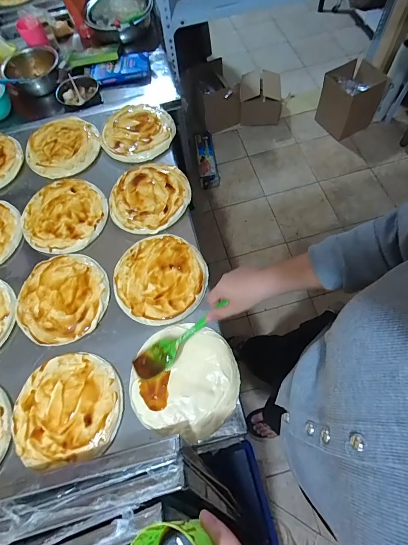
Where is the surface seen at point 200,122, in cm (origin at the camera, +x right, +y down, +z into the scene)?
(-2.0, -87.4, 177.6)

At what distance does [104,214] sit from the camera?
2.489ft

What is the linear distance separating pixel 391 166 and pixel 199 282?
1.531 m

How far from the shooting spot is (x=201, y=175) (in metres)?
1.653

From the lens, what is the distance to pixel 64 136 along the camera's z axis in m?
0.855

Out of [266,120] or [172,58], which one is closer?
[172,58]

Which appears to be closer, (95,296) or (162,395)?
(162,395)

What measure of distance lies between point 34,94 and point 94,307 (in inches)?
34.37

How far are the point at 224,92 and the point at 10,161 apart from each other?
1.248m

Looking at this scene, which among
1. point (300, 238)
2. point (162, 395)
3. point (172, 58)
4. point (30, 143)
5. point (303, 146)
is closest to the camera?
point (162, 395)

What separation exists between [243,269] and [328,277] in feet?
0.468

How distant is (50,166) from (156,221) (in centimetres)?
35.3

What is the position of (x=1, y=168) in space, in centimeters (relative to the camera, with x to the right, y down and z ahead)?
(-54.2, -28.2, 82.7)

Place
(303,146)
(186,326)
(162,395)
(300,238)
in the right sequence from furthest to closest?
(303,146)
(300,238)
(186,326)
(162,395)

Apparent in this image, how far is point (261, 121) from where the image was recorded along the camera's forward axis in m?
1.829

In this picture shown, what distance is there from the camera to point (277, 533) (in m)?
1.124

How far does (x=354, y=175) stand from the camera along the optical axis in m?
1.658

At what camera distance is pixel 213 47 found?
210.0cm

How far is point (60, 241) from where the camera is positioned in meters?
0.729

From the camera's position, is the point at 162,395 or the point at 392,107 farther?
the point at 392,107

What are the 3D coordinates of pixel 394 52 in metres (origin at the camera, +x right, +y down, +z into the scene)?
(0.944, -1.098, 1.497)

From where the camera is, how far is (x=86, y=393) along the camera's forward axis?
58.7cm

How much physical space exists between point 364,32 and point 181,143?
1682mm
